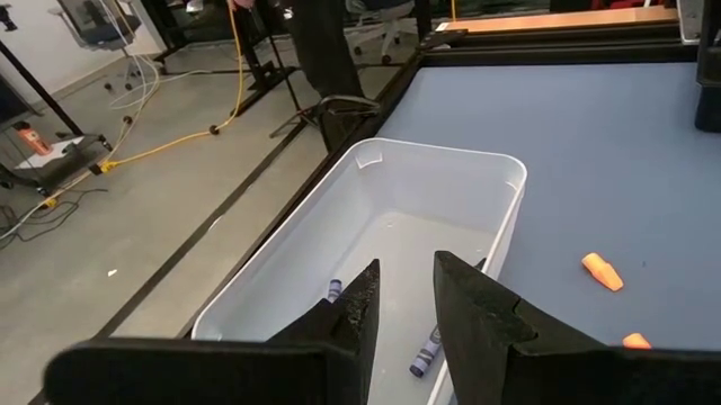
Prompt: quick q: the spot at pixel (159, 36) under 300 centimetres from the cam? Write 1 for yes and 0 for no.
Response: 0

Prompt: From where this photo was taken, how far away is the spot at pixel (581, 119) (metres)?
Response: ~0.341 metres

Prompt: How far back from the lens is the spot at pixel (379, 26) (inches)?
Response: ~121.5 inches

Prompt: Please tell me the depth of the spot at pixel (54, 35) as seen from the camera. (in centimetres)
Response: ~349.2 centimetres

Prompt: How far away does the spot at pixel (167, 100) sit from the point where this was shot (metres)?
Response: ~3.179 metres

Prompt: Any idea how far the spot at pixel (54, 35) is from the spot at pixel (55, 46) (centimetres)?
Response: ~10.1 centimetres

